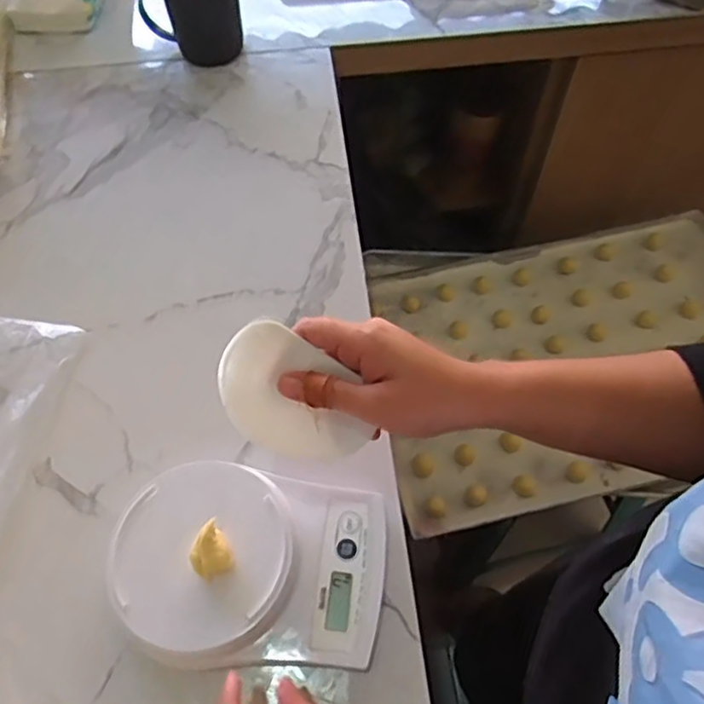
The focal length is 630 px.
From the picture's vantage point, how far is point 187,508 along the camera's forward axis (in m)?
0.45

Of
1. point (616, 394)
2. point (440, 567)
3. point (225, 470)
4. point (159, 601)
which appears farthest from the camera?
point (440, 567)

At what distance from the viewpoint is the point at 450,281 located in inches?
38.48

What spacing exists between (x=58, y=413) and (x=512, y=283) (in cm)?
68.0

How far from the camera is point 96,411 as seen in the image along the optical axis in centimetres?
53.4

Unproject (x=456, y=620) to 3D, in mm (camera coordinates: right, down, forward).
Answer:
(191, 491, 1161)

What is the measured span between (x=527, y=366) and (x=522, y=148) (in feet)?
2.23

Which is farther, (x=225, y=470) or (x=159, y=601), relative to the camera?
(x=225, y=470)

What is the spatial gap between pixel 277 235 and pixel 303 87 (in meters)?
0.22

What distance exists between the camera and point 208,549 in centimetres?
41.8

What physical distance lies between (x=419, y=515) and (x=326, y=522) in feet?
1.18

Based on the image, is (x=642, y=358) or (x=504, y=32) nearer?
(x=642, y=358)

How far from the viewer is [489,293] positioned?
966 mm

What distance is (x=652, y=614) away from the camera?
236 mm

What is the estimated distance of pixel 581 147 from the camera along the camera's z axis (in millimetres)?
954

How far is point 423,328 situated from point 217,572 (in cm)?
58.1

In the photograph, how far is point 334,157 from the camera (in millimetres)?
683

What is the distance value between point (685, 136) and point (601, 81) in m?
0.19

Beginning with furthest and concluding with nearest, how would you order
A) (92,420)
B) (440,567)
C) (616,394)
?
(440,567) > (92,420) > (616,394)

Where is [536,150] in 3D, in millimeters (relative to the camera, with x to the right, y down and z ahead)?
(280, -306, 963)

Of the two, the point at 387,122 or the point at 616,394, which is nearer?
the point at 616,394

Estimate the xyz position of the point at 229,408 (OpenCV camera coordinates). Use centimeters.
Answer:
(-7.4, 3.4, 38.3)

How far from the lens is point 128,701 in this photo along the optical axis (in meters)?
0.42
